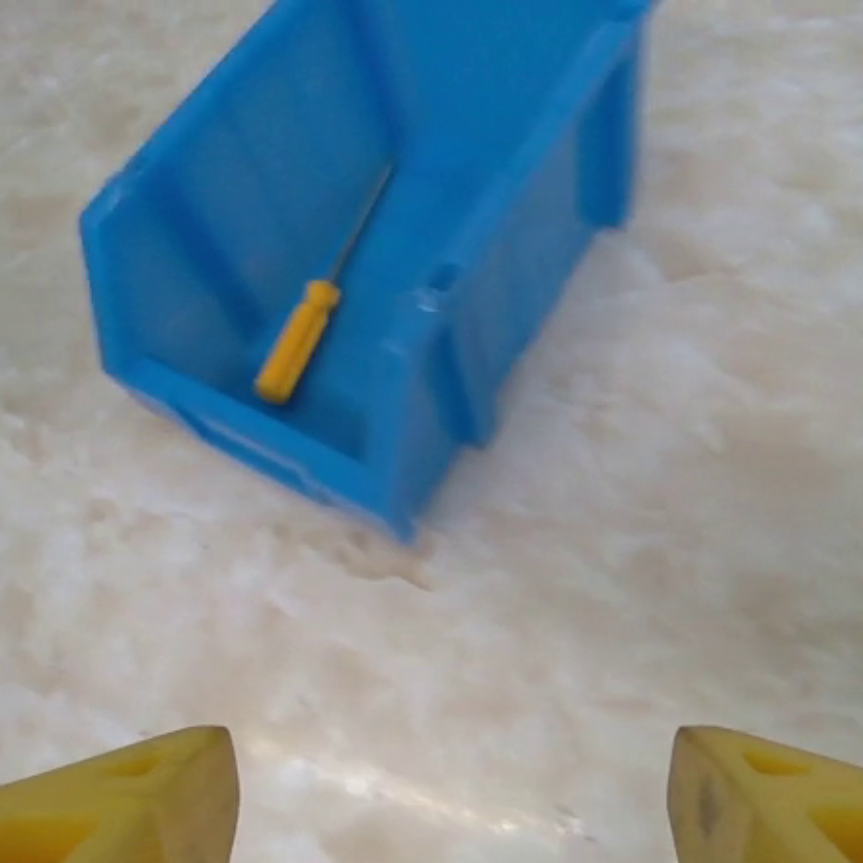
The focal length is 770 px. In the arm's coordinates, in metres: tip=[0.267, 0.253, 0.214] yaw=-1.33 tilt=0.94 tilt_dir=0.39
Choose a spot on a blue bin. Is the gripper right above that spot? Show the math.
Blue bin: pixel (497, 106)
Where the gripper would land: (561, 831)
Error right in the image ≈ -0.005 m
Error up in the image ≈ 0.319 m
Image right, in the arm's axes = (cos(yaw), sin(yaw)) = (cos(-1.33), sin(-1.33)) = (0.238, -0.971)
Image up, in the arm's axes = (-sin(yaw), cos(yaw)) = (0.971, 0.238)
Move = error right × image right + error up × image up = -0.005 × (0.238, -0.971) + 0.319 × (0.971, 0.238) = (0.309, 0.081) m
Target = tip + move = (0.267, 0.253) + (0.309, 0.081) = (0.576, 0.334) m
Distance to move = √(0.309² + 0.081²) = 0.319 m
Lined up (within 0.02 m)? 0.319 ≥ 0.02, so no
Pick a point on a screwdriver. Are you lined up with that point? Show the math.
Screwdriver: pixel (285, 365)
Where the gripper would land: (561, 831)
Error right in the image ≈ -0.112 m
Error up in the image ≈ 0.197 m
Image right, in the arm's axes = (cos(yaw), sin(yaw)) = (cos(-1.33), sin(-1.33)) = (0.238, -0.971)
Image up, in the arm's axes = (-sin(yaw), cos(yaw)) = (0.971, 0.238)
Move = error right × image right + error up × image up = -0.112 × (0.238, -0.971) + 0.197 × (0.971, 0.238) = (0.165, 0.156) m
Target = tip + move = (0.267, 0.253) + (0.165, 0.156) = (0.432, 0.409) m
Distance to move = √(0.165² + 0.156²) = 0.227 m
Lined up (within 0.02 m)? 0.227 ≥ 0.02, so no
